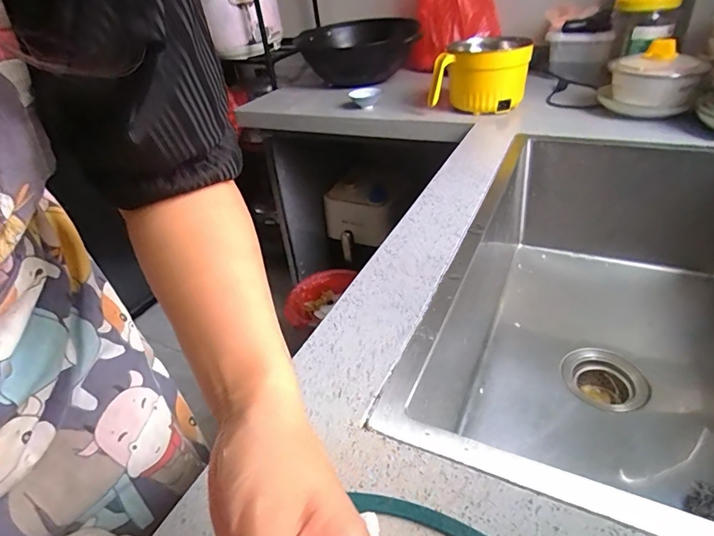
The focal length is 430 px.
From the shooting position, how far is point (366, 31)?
1.15 metres

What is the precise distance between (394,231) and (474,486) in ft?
1.06

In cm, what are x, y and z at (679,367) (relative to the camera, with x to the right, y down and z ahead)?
(65.3, 20.1, 88.0)

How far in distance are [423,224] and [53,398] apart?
1.367 feet

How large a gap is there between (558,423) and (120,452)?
0.49 metres

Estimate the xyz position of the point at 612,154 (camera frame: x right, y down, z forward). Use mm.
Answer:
(419, -186, 715)

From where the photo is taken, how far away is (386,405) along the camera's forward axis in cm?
33.6

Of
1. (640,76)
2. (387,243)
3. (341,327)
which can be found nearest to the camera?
(341,327)

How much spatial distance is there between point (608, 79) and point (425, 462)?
0.94 metres

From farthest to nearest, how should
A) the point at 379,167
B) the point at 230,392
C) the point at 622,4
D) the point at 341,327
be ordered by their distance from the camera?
the point at 379,167, the point at 622,4, the point at 341,327, the point at 230,392

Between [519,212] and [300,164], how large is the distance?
796mm

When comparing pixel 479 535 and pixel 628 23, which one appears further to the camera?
pixel 628 23

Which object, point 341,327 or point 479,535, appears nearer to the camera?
point 479,535

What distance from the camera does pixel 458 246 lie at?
497 millimetres

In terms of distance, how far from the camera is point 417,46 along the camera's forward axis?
3.916ft

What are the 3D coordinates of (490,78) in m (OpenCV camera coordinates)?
(0.262, -0.371, 0.852)

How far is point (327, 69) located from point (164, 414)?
1.01 metres

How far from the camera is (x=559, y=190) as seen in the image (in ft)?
2.61

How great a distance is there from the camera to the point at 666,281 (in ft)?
2.29

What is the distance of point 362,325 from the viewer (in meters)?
0.41

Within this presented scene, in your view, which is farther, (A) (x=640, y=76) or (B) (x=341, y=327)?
(A) (x=640, y=76)

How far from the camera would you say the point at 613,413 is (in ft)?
1.81

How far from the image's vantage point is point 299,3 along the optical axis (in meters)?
1.35
